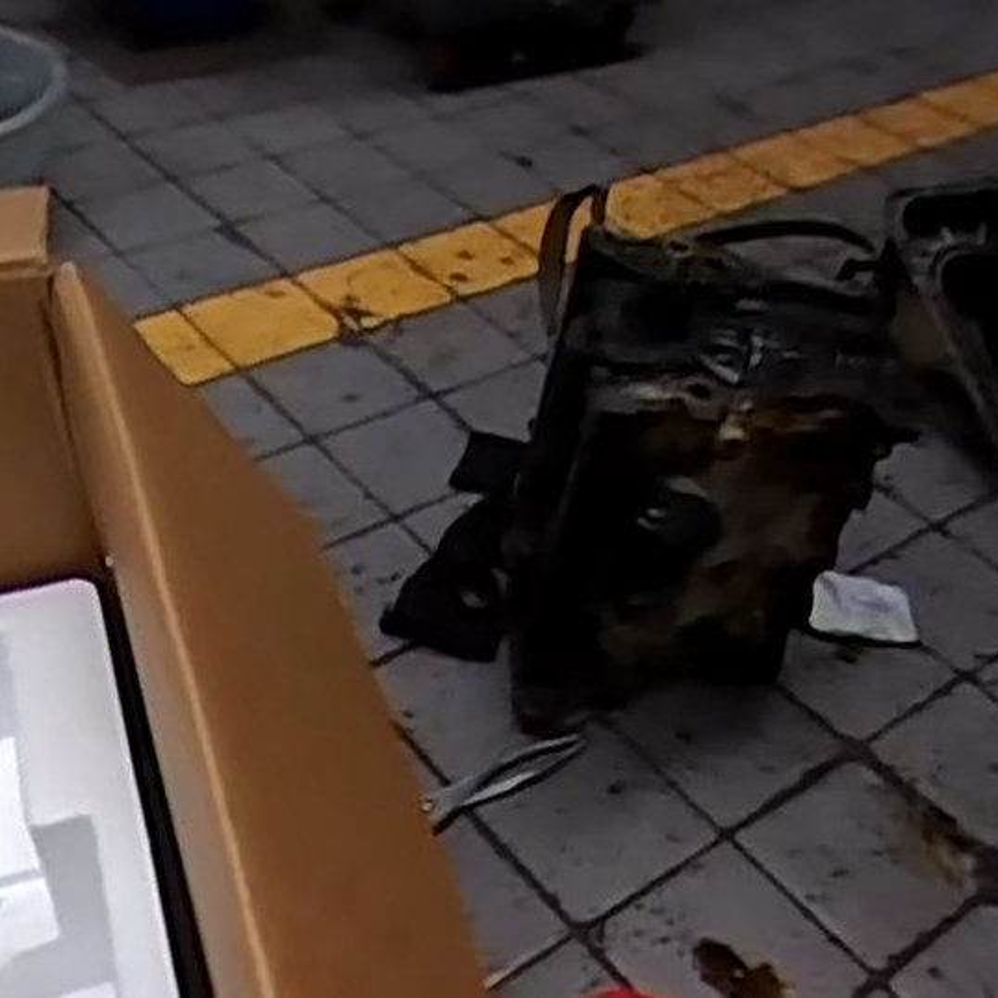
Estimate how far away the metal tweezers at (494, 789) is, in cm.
109.3
